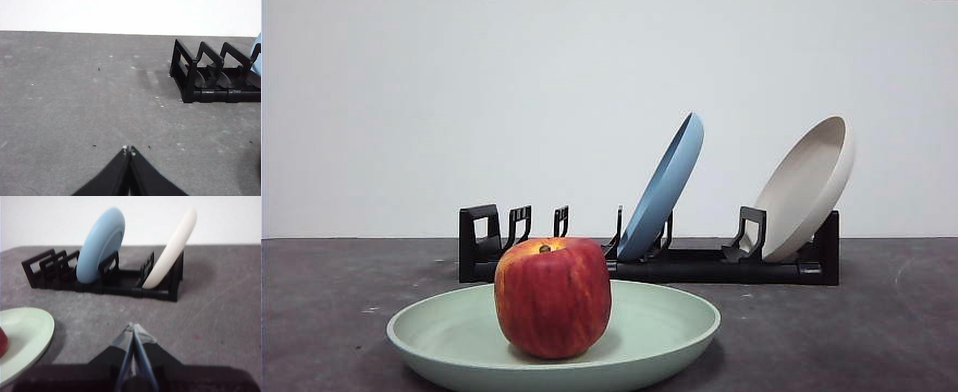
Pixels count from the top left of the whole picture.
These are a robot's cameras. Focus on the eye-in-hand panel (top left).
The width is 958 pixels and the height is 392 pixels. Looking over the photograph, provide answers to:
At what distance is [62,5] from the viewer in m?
0.703

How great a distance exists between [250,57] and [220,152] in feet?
0.956

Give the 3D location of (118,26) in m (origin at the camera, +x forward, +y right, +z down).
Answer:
(0.749, -0.039, -0.228)

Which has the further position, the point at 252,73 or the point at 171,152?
the point at 252,73

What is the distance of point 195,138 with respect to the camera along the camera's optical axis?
33.3cm

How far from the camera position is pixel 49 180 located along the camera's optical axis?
25.8 cm

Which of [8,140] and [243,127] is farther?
[243,127]

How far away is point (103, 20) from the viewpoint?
736 millimetres

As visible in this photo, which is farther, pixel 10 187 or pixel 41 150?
pixel 41 150

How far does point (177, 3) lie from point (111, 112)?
502mm

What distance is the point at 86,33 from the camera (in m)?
0.740

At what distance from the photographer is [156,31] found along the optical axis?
2.523ft

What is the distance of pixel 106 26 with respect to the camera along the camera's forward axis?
74.7cm

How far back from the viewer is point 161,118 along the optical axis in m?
0.371

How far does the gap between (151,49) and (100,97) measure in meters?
0.284

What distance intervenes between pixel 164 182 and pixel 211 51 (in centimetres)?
39.0

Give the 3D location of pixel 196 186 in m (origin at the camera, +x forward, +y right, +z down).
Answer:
(0.263, 0.075, 0.101)
